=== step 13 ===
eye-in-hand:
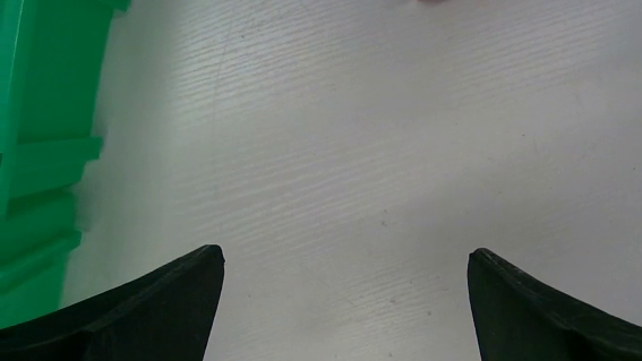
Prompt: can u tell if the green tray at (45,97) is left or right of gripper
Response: Left

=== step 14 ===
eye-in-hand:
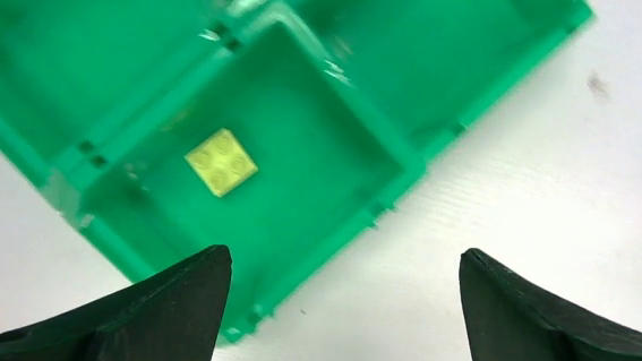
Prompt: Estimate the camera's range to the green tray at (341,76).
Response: 0.226 meters

